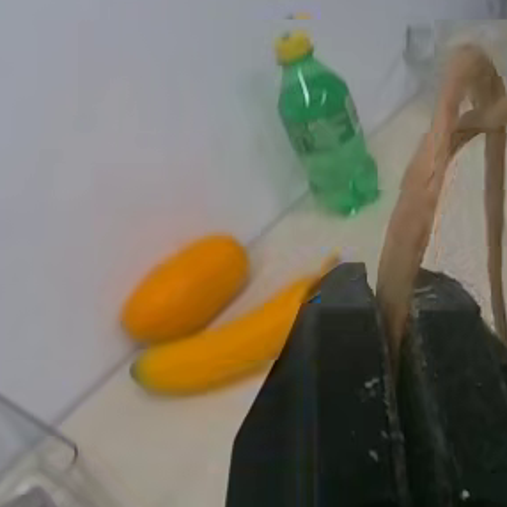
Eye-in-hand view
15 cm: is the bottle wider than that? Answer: no
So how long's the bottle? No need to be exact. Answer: about 16 cm
